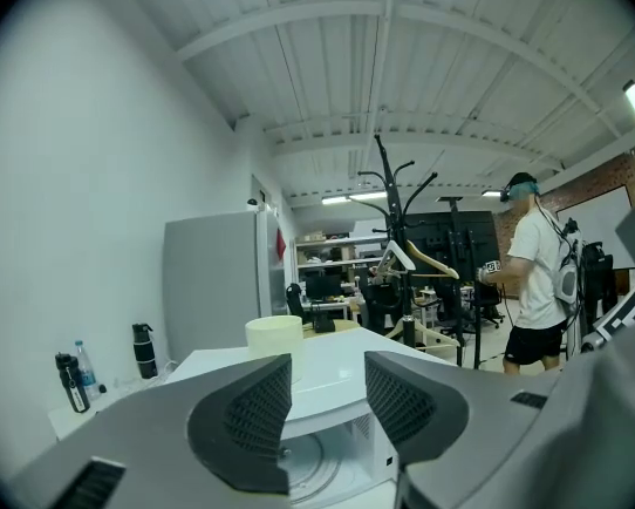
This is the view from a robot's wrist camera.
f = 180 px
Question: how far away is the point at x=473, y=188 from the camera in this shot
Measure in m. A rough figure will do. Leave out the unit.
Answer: 3.2

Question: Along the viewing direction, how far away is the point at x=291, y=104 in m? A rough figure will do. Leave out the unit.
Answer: 1.6

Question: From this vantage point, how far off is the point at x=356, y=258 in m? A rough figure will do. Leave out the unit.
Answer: 3.6

